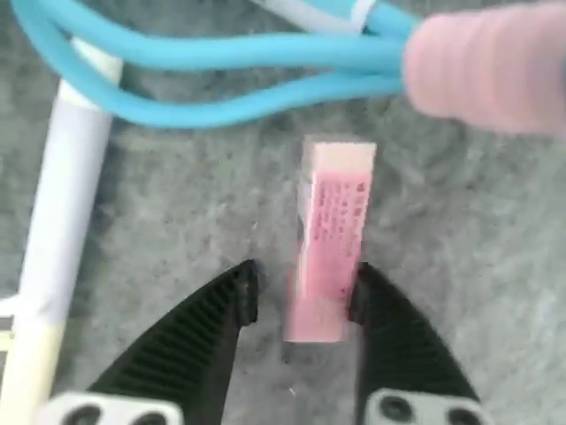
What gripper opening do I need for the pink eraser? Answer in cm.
Looks like 1.7 centimeters.
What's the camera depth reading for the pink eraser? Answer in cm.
About 11.3 centimeters from the camera.
